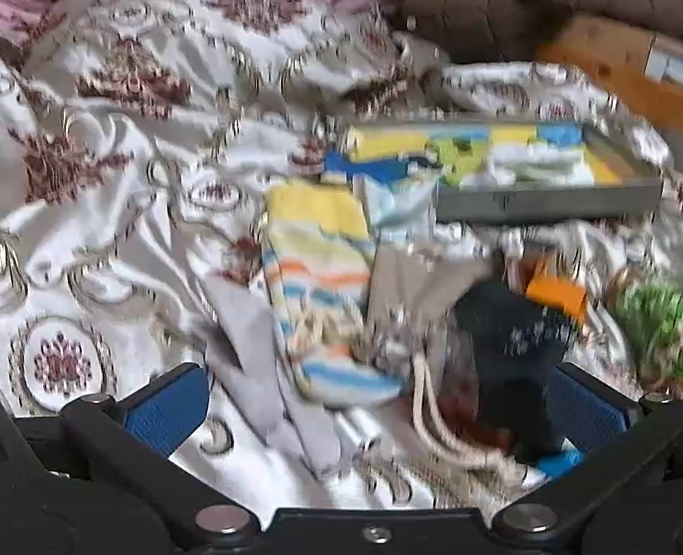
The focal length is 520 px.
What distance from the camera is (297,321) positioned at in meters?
0.325

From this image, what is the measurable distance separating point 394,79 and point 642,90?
38.7 centimetres

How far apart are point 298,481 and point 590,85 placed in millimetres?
722

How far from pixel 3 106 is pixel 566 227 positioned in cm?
61.3

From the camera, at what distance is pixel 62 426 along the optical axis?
88mm

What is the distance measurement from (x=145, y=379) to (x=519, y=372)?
0.703ft

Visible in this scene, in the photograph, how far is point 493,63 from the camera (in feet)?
2.954

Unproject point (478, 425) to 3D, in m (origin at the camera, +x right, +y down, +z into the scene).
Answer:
(0.079, 0.088, 0.294)

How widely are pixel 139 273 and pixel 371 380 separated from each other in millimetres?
187

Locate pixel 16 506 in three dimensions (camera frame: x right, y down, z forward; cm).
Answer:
(-4.5, 3.2, 5.7)

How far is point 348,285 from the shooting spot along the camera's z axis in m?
0.364

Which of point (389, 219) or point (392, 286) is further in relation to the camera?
point (389, 219)

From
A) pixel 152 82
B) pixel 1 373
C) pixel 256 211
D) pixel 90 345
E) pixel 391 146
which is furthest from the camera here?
pixel 391 146

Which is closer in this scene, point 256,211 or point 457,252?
point 457,252

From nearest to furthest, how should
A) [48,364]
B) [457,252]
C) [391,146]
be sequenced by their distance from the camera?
[48,364], [457,252], [391,146]

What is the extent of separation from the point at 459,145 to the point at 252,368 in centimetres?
50.3

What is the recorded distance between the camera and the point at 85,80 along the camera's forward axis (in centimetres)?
59.2

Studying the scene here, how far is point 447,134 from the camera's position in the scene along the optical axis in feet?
2.335

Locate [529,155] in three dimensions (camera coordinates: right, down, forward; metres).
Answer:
(0.200, -0.129, 0.522)

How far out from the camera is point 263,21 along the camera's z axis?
2.404 feet

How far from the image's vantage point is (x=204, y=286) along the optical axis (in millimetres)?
315

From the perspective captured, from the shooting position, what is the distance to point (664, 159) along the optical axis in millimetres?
592

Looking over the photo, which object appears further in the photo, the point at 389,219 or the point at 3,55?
the point at 3,55
